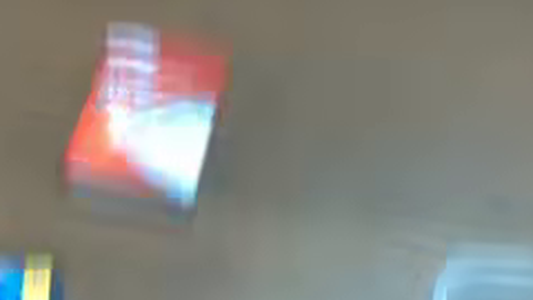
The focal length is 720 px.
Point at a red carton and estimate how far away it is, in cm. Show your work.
Location: (138, 141)
Edge pixels: (86, 101), (209, 133)
Apparent span = sqrt((209 - 86)^2 + (133 - 101)^2) = 127 px
True span ≈ 6.8 cm
Depth = focal length * true span / apparent span = 720 * 6.8 / 127 = 38.6 cm
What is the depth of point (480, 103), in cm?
44.4
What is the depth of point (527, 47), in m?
0.464
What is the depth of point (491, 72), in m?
0.454
